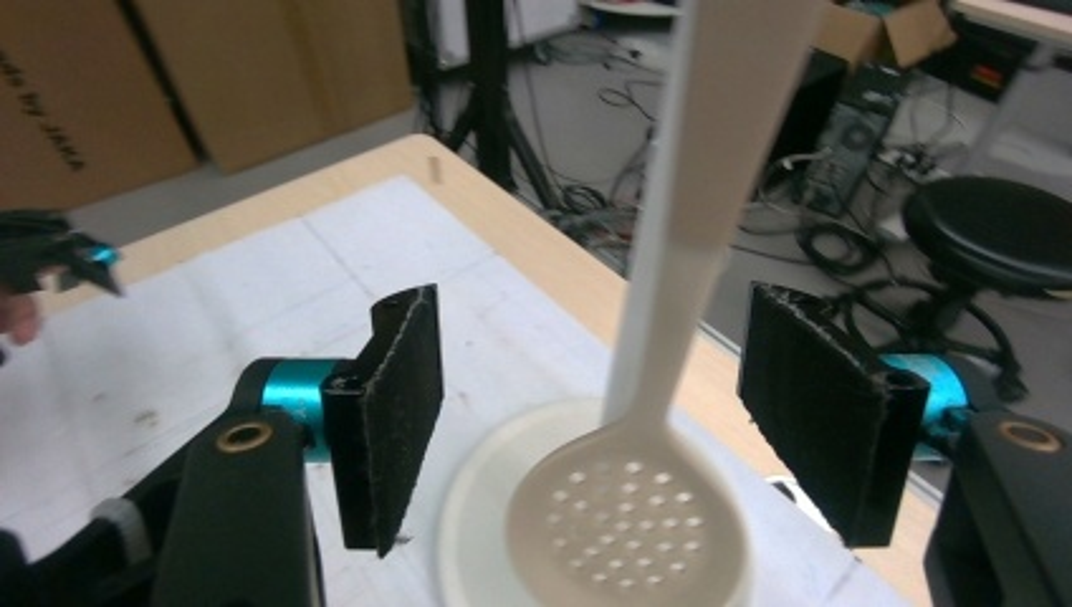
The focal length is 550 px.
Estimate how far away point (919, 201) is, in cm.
99.7
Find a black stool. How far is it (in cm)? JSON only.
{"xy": [987, 226], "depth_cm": 93.3}
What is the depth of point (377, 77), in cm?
193.4
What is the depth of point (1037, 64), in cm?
138.9
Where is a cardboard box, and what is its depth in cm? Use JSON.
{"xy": [284, 69], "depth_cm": 171.2}
